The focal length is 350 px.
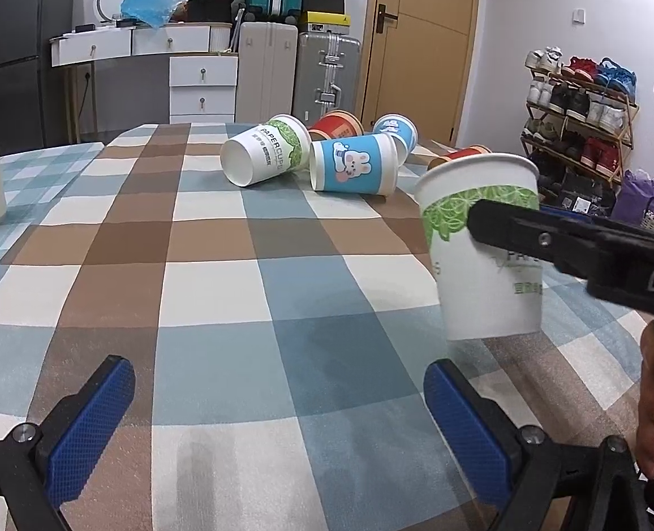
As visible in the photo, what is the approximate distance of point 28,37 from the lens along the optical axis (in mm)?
951

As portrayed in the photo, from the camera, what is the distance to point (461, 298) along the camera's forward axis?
6.11 inches

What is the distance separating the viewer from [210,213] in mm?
294

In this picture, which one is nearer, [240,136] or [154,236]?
[154,236]

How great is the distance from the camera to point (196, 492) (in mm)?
107

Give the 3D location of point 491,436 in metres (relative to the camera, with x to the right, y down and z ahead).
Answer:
(0.043, 0.043, 0.074)

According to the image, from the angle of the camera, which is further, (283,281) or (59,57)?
(59,57)

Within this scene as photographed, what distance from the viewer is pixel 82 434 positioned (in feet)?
0.218

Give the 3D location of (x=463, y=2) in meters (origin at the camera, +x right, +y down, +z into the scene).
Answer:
(1.169, -2.039, 2.013)

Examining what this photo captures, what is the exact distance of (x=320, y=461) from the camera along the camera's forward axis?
0.131m

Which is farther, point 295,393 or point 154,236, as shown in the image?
point 154,236

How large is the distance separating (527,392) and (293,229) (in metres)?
0.219

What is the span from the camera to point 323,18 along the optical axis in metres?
1.561

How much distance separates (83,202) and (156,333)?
8.12 inches

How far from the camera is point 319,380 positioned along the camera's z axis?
168 millimetres

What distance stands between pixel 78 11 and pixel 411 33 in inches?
89.90

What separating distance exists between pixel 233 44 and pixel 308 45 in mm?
389
